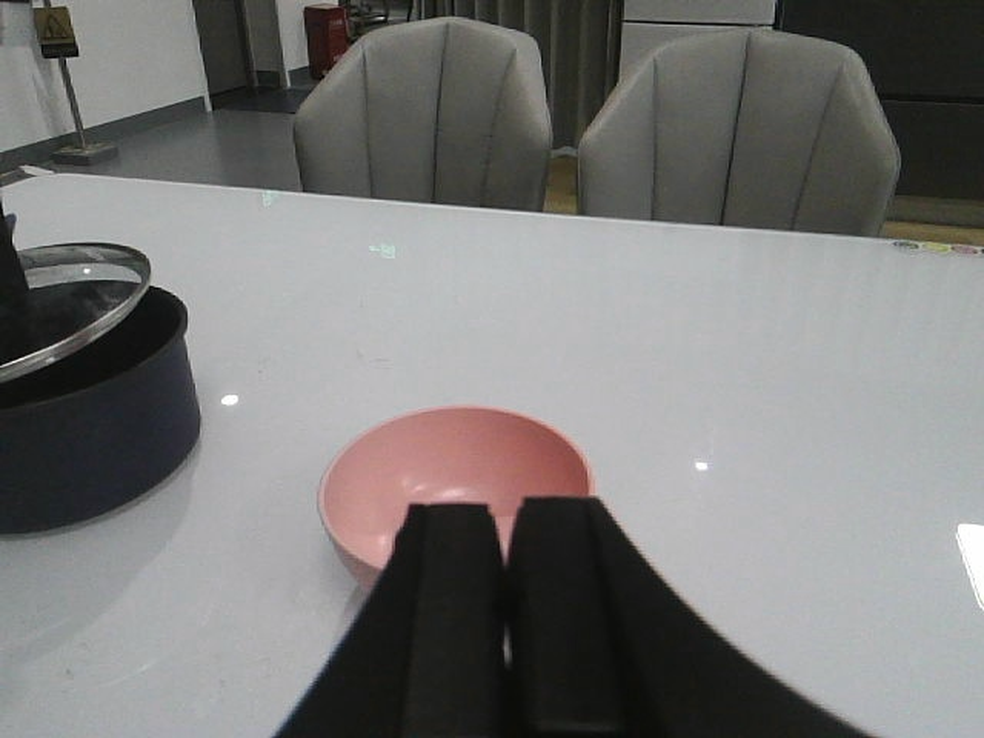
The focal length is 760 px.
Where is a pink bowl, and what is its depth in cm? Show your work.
Pixel: (494, 457)
Opposite edges: (323, 517), (577, 450)
Size in the image = √((577 − 323)² + (517 − 450)²) = 263 px
Real size ≈ 13.6 cm
Depth = focal length × real size / size in the image = 760 × 13.6 / 263 = 39.3 cm
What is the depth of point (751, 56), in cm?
121.4
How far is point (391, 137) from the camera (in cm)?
140.6
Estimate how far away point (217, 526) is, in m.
0.431
